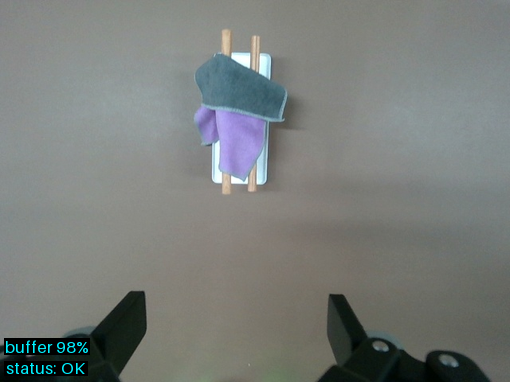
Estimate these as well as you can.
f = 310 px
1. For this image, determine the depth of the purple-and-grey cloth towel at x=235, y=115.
I'd say 18.2 inches.
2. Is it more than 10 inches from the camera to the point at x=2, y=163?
yes
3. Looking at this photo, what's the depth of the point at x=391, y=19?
I'd estimate 21.9 inches.
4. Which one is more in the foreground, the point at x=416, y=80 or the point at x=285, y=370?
The point at x=416, y=80 is the nearer one.
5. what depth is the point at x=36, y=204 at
Somewhere near 24.4 inches.
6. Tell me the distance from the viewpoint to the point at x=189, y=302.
25.6 inches.
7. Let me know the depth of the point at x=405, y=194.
It's about 23.9 inches away.
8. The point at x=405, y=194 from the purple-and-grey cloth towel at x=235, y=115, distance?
About 14.7 inches apart.
